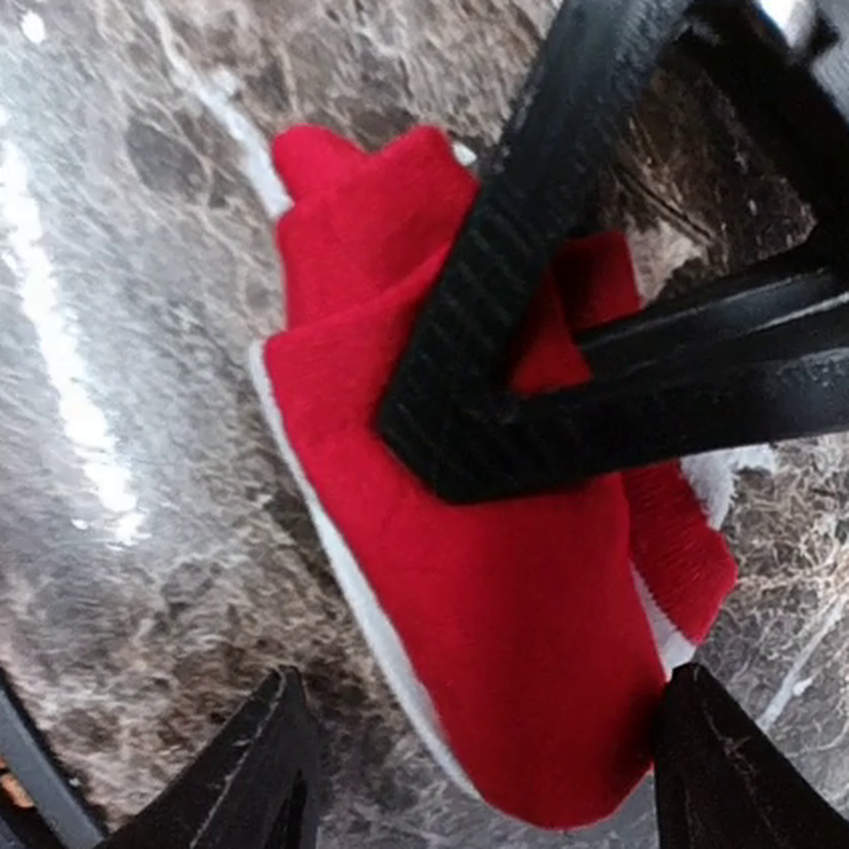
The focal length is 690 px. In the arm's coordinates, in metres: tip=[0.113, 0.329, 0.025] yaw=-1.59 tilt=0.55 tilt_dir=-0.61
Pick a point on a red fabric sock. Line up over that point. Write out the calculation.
Red fabric sock: pixel (538, 610)
Going straight down, the gripper lands at: (484, 737)
Offset right in the image ≈ 0.004 m
Offset up in the image ≈ 0.024 m
Image right, in the arm's axes = (cos(yaw), sin(yaw)) = (cos(-1.59), sin(-1.59)) = (-0.019, -1.000)
Image up, in the arm's axes = (-sin(yaw), cos(yaw)) = (1.000, -0.019)
Move = offset right × image right + offset up × image up = 0.004 × (-0.019, -1.000) + 0.024 × (1.000, -0.019) = (0.024, -0.004) m
Target = tip + move = (0.113, 0.329) + (0.024, -0.004) = (0.137, 0.325) m
Distance to move = √(0.024² + (-0.004)²) = 0.024 m
Lined up to begin with (within 0.02 m)? 0.024 ≥ 0.02, so no
